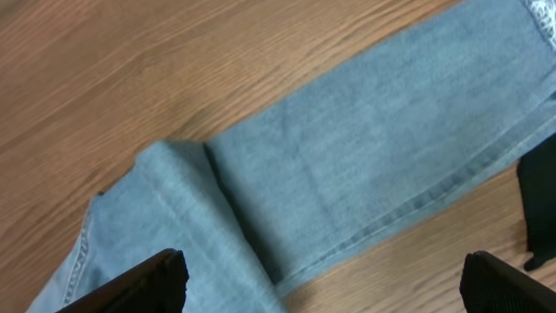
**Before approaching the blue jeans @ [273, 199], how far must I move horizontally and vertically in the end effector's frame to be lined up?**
0.059 metres to the left, 0.153 metres down

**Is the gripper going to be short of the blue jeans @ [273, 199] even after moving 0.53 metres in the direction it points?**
Nope

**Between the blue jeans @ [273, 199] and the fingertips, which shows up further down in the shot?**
The fingertips

